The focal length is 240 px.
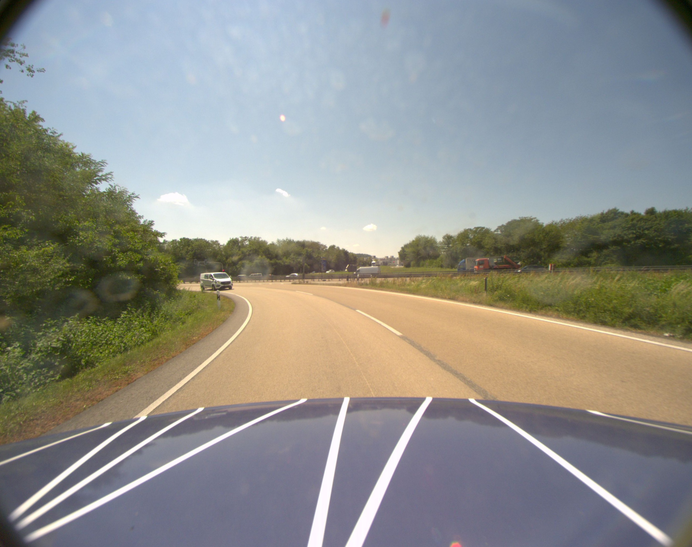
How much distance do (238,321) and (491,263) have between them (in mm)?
42987

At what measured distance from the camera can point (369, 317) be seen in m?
8.64

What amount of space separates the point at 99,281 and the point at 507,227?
3448 inches

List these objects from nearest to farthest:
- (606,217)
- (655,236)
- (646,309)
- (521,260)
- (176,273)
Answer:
(646,309)
(176,273)
(521,260)
(655,236)
(606,217)

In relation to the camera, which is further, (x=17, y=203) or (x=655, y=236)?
(x=655, y=236)

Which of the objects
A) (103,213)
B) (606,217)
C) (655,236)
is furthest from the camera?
(606,217)

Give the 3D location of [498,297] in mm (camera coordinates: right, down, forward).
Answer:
(5683, 812, 9142)

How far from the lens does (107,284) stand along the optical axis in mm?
8703

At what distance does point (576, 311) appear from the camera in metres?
6.57

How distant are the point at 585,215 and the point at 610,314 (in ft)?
257

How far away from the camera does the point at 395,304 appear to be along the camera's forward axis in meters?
11.1

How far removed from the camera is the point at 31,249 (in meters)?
6.54

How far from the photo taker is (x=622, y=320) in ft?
17.2

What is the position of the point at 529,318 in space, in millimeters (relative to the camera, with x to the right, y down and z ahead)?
(5289, 1230, 7046)

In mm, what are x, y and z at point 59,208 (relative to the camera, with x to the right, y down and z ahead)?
(-10200, -2379, 8596)

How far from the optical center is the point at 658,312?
5216 mm

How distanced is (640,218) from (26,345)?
8236 cm

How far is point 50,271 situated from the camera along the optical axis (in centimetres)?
647

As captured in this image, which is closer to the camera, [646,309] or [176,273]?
[646,309]

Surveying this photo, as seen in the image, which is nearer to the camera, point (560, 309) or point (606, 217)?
point (560, 309)

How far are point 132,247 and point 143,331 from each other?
4862mm

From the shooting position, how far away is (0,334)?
4875 mm

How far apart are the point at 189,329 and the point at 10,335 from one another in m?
3.48
